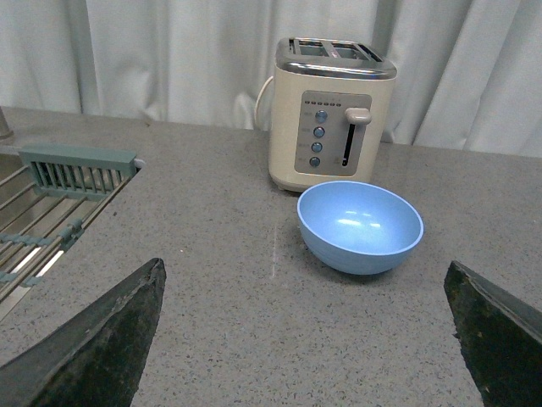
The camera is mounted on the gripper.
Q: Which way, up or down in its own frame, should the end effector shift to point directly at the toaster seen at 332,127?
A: down
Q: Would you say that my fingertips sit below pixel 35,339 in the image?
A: no
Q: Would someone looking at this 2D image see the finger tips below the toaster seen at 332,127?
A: yes
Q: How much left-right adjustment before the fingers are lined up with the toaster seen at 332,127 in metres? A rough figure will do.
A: right by 0.07
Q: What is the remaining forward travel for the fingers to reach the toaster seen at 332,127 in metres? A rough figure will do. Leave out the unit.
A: 0.34
